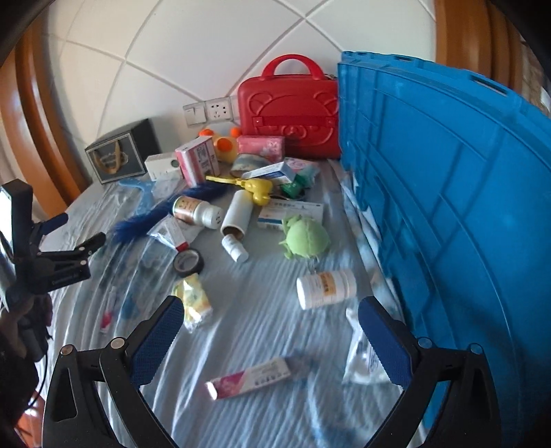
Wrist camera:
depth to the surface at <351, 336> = 0.254 metres
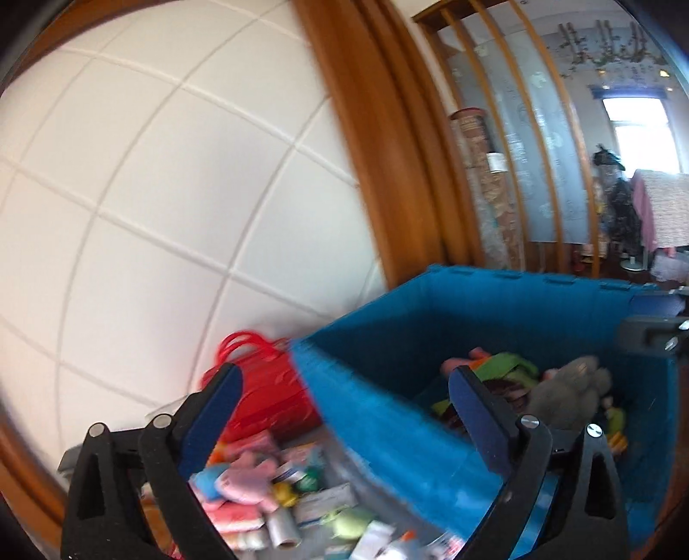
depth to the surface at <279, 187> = 0.691 metres
